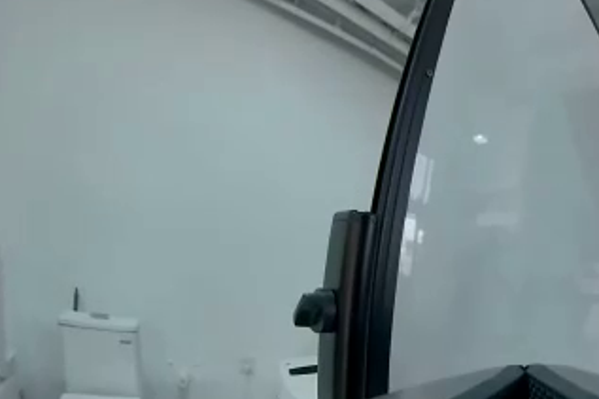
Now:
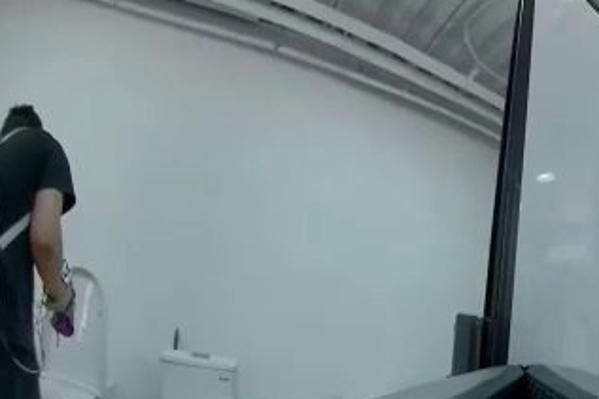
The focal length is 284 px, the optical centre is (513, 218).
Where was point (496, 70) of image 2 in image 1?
hidden
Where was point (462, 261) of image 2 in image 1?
hidden
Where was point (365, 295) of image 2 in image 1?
[279, 250]
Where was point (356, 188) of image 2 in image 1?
[273, 130]
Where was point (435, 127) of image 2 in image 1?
[366, 71]
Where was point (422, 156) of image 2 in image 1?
[349, 100]
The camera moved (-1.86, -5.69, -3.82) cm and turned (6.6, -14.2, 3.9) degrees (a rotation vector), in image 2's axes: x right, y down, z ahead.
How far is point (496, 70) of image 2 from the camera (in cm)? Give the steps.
Match in image 1: hidden, so can't triangulate
Estimated depth ≈ 208.2 cm
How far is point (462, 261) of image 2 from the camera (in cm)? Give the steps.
Match in image 1: hidden, so can't triangulate
Estimated depth ≈ 214.6 cm
